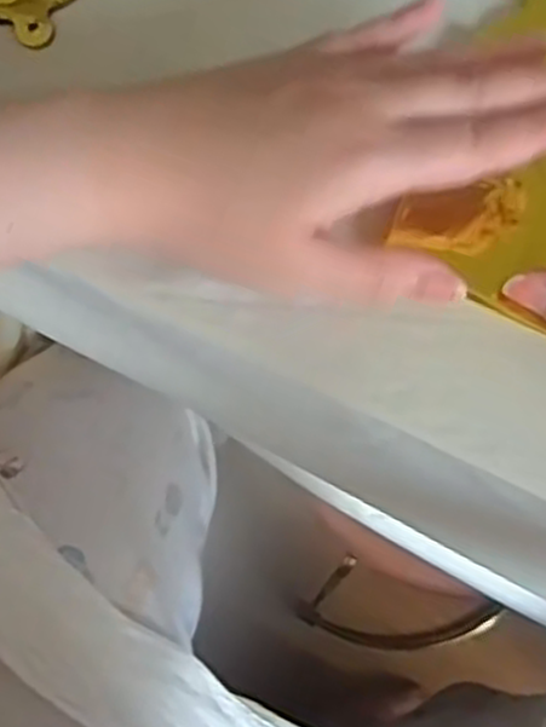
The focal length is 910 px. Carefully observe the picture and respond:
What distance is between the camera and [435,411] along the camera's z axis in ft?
1.113

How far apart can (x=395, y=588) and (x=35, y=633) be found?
64.1 centimetres

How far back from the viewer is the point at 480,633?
3.495 ft

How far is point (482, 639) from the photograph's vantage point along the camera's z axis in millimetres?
1053

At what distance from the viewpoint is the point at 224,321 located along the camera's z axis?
0.343 meters

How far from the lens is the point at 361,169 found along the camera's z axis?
0.294 metres

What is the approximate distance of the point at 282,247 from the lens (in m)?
0.297

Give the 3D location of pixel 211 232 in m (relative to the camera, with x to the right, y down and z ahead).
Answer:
(-0.020, -0.043, 0.291)

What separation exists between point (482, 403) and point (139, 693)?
0.827ft

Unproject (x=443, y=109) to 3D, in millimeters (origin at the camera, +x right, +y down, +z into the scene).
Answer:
(57, -86, 299)

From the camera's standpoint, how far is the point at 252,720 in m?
0.533

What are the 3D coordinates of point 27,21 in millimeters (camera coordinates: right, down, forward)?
(-107, -149, 375)

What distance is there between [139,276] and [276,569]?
2.493ft

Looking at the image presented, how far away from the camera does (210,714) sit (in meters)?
0.510

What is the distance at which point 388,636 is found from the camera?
3.493ft
